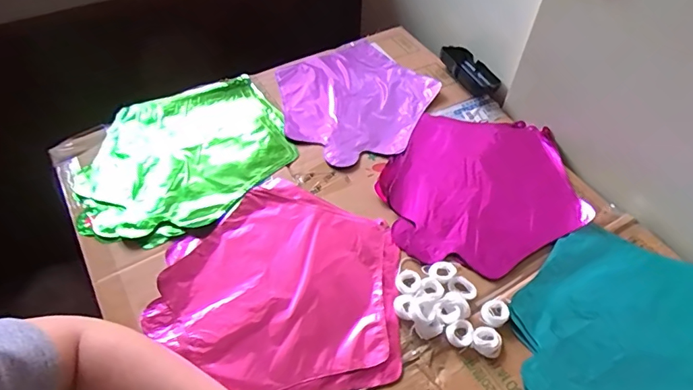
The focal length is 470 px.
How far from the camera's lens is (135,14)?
3.195 feet

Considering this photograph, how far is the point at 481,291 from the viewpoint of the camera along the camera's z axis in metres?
0.495

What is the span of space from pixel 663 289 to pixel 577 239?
9.9 cm

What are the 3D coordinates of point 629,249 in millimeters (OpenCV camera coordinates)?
(328, 63, 541)

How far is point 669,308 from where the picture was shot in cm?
49.7

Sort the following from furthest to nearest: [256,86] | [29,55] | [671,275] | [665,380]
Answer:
1. [29,55]
2. [256,86]
3. [671,275]
4. [665,380]

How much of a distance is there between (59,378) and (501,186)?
50.1 centimetres

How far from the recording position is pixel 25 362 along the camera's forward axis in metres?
0.317

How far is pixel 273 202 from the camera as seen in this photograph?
21.97 inches

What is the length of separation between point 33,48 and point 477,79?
0.969m

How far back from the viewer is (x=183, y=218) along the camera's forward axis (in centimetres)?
54.2

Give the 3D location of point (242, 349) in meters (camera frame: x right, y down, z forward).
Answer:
(-0.102, 0.151, 0.455)

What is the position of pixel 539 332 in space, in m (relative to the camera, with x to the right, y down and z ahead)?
(0.192, 0.137, 0.464)

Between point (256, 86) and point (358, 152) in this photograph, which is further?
point (256, 86)

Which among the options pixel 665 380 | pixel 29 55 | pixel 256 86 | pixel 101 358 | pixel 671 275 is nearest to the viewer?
pixel 101 358

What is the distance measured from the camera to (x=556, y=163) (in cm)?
62.8

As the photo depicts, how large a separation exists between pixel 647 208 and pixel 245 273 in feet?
1.639

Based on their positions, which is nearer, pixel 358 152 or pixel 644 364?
pixel 644 364

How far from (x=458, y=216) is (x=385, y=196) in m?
0.090

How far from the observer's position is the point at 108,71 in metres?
1.148

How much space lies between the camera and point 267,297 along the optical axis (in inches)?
19.06

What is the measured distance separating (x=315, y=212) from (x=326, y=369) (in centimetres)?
18.1
